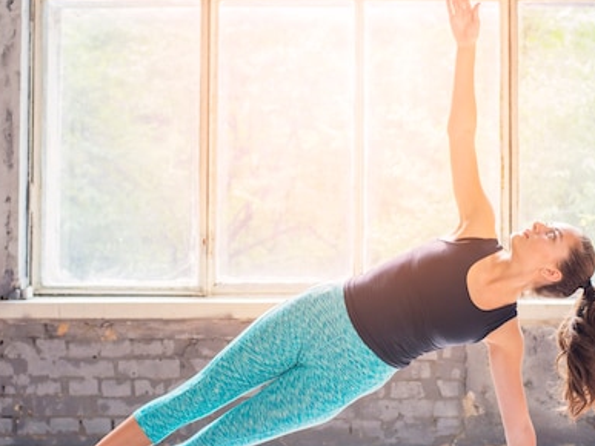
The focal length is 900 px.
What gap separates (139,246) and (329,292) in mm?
1842

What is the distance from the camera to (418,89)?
14.2 ft

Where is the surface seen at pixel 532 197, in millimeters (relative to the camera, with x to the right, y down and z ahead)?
(1135, -123, 4305)

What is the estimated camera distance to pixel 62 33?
451cm

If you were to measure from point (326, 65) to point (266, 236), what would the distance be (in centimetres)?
87

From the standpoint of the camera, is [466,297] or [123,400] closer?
[466,297]

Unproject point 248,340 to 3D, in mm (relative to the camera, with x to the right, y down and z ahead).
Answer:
(-149, 359, 2771)

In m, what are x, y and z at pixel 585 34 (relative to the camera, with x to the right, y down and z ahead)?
(1.40, -0.92, 4.32)

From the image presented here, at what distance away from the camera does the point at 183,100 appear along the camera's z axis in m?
4.43

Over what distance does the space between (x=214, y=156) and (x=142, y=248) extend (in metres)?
0.57

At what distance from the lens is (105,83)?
4.47 meters

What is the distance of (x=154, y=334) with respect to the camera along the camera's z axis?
416 centimetres

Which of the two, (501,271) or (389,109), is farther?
(389,109)

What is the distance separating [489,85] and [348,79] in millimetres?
686

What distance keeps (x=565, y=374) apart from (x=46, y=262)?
2.67m

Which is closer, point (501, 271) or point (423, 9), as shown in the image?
point (501, 271)

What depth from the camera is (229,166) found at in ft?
14.4

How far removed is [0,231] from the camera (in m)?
4.27

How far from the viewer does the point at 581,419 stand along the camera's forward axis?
4028mm

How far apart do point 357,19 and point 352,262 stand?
1168mm

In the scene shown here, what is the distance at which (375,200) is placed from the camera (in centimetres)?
433
